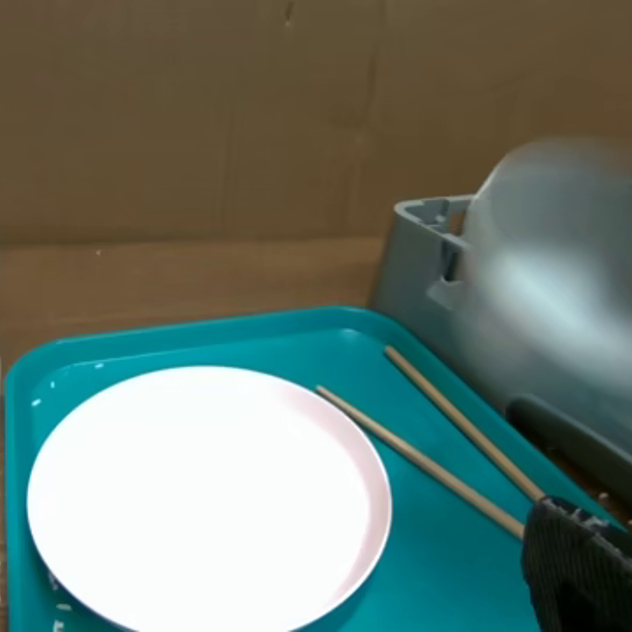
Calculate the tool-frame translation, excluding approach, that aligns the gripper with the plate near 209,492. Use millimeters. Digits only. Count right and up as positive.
(-25, -152)

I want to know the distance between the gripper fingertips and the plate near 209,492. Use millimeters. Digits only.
228

